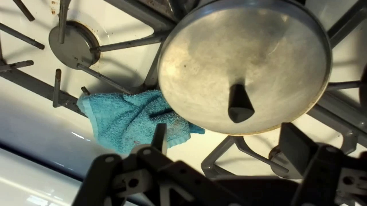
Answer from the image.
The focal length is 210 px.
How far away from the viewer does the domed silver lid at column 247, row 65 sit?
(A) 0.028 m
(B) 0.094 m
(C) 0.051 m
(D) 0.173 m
(D) 0.173 m
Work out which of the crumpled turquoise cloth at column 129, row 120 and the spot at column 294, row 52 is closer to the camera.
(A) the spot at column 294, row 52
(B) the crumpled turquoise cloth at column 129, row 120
(A) the spot at column 294, row 52
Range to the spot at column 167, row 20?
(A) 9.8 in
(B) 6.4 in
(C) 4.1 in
(A) 9.8 in
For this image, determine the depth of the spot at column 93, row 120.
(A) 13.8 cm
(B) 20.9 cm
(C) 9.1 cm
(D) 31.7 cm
(D) 31.7 cm
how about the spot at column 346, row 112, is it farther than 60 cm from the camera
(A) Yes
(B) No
(B) No
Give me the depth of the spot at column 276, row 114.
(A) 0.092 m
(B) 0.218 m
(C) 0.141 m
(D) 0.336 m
(B) 0.218 m
